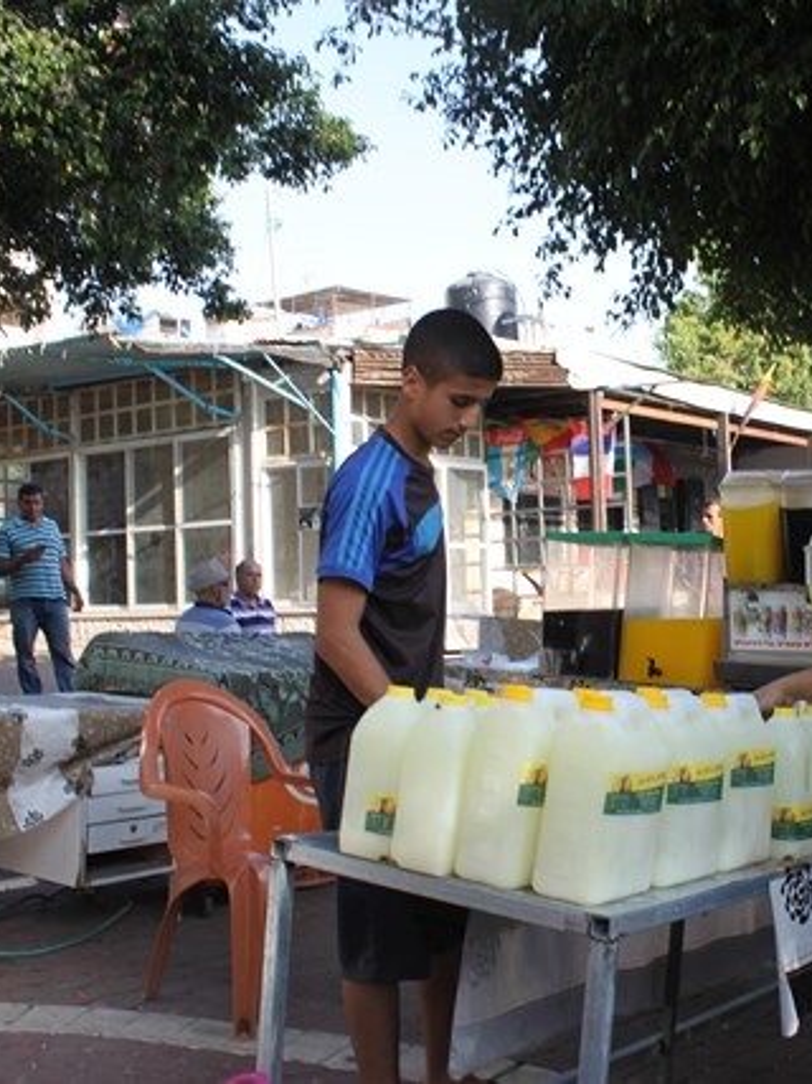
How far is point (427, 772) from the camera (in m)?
2.381
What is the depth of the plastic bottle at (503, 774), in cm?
230.7
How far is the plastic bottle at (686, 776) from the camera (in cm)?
238.3
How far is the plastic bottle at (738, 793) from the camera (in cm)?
252.5
